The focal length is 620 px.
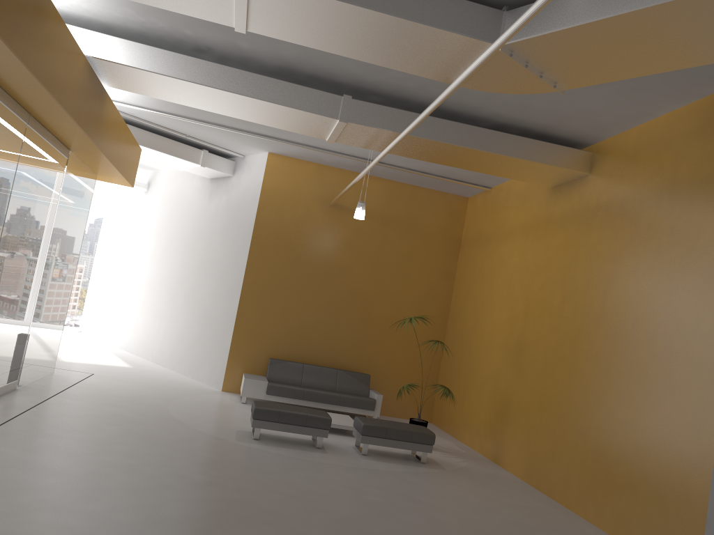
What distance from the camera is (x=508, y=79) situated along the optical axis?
5.67 meters

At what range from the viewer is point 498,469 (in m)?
8.67

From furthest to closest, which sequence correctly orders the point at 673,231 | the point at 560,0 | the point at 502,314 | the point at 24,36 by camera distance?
the point at 502,314
the point at 673,231
the point at 24,36
the point at 560,0

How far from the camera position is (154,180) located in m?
15.4

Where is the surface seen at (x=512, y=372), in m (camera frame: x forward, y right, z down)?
(9.08, 2.28, 1.54)

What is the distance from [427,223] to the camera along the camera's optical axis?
39.9 feet

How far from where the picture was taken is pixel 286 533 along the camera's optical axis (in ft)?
15.5

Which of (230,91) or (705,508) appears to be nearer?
(705,508)

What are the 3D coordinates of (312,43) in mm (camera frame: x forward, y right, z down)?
(5657, -411, -2051)

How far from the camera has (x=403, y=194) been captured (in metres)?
12.1

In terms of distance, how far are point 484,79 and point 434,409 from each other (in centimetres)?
762

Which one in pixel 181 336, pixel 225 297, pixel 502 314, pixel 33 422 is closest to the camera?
pixel 33 422

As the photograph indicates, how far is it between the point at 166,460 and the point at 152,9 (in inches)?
182

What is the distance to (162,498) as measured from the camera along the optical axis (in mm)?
5005

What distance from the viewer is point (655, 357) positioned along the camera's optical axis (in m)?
6.16

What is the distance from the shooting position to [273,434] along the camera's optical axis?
27.2 feet

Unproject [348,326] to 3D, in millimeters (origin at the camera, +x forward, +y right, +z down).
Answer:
(11735, -165, 1118)

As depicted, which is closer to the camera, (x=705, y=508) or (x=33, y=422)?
(x=705, y=508)

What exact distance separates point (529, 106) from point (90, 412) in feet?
21.1

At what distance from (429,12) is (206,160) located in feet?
26.0

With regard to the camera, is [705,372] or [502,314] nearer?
[705,372]

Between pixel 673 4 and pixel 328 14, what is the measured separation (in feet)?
8.33

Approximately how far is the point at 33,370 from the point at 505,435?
268 inches
